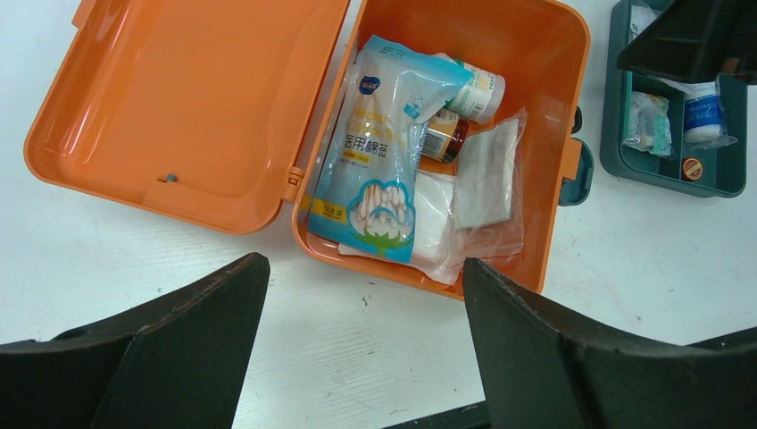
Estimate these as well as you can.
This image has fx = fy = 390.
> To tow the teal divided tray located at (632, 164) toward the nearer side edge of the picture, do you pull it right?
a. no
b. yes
b.
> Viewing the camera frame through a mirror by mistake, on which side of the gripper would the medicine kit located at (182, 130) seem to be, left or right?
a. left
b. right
b.
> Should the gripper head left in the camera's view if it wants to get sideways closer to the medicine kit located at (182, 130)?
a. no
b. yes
b.
